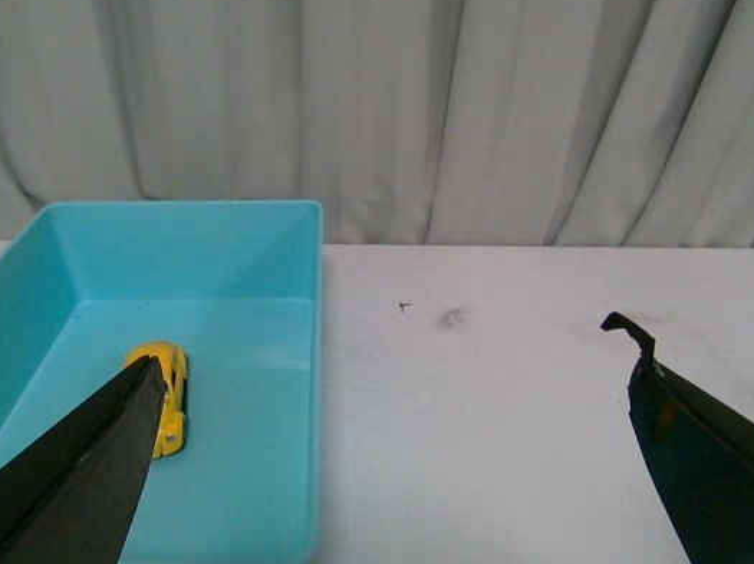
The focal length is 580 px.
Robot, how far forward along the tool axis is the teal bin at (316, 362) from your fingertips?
Approx. 0.180 m.
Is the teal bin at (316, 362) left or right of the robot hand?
Left.
